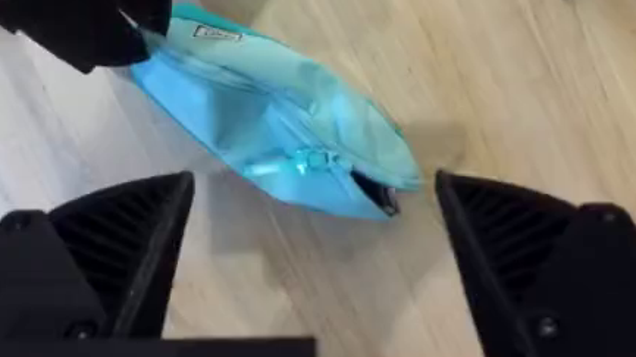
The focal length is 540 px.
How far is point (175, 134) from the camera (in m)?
0.424
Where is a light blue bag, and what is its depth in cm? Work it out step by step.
Location: (293, 130)
Opposite edges: (238, 173), (318, 65)
Apparent size = √((318 - 238)² + (173 - 65)²) = 134 px
Actual size ≈ 9.5 cm
Depth = focal length × actual size / apparent size = 540 × 9.5 / 134 = 38.3 cm
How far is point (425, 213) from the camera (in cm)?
43.6
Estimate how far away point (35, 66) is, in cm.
41.6
